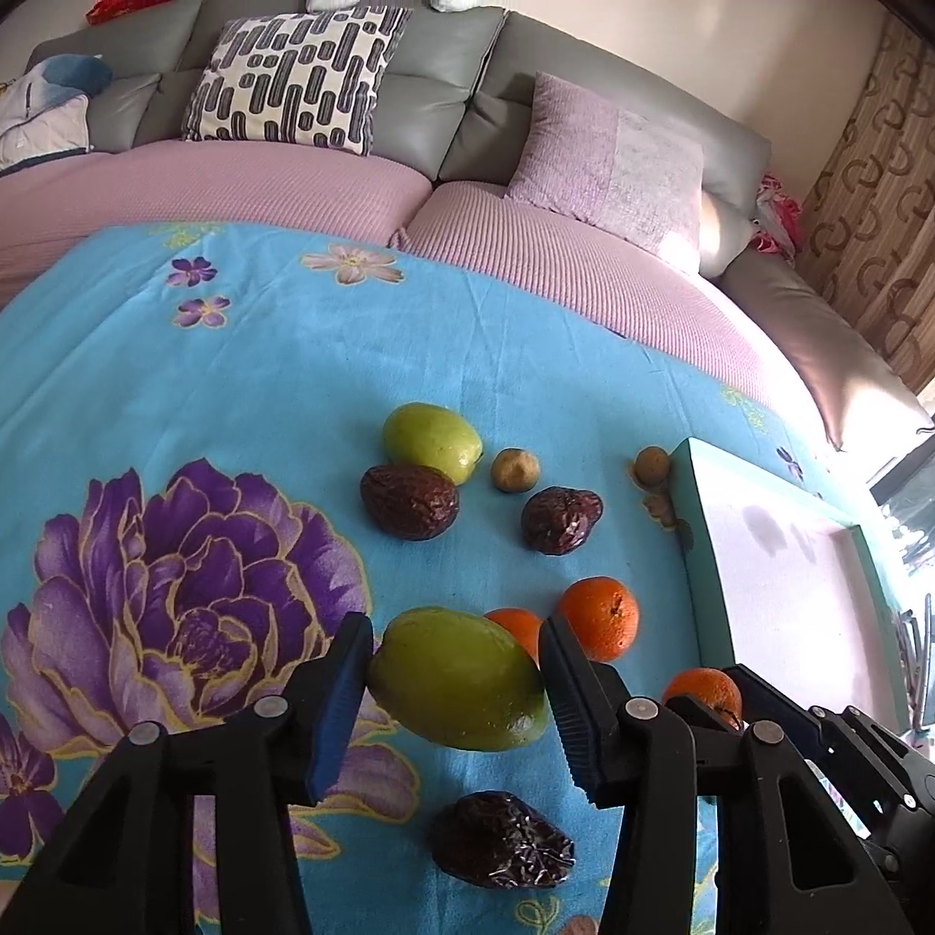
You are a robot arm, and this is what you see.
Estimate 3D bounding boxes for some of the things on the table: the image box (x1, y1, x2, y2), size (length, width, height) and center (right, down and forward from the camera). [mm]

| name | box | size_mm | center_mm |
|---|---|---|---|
| dark red dried date | [428, 791, 575, 889] | [57, 33, 29] | [14, 128, 109] |
| dark red dried date | [360, 465, 460, 541] | [43, 27, 24] | [-27, 16, 190] |
| dark red dried date | [521, 487, 603, 555] | [47, 31, 26] | [49, 28, 213] |

